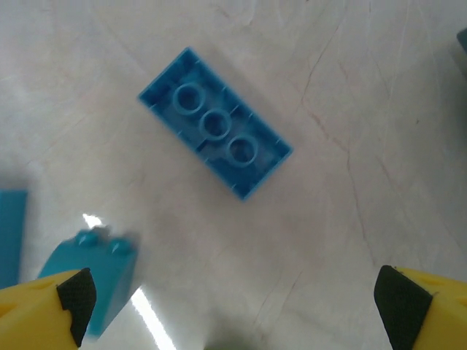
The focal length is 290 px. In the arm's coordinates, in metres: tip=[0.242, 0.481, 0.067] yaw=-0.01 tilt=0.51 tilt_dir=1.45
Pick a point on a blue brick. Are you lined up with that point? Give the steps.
Blue brick: at (190, 98)
Going straight down, the gripper lands at: (228, 251)
Offset right in the image ≈ -0.017 m
Offset up in the image ≈ 0.071 m
Image right, in the arm's axes = (cos(yaw), sin(yaw)) = (cos(-0.01), sin(-0.01)) = (1.000, -0.010)
Image up, in the arm's axes = (-sin(yaw), cos(yaw)) = (0.010, 1.000)
Move = offset right × image right + offset up × image up = -0.017 × (1.000, -0.010) + 0.071 × (0.010, 1.000) = (-0.016, 0.071) m
New position = tip + move = (0.242, 0.481) + (-0.016, 0.071) = (0.226, 0.552) m
Length of the move = √((-0.016)² + 0.071²) = 0.073 m
Lined up (within 0.02 m)? 0.073 ≥ 0.02, so no
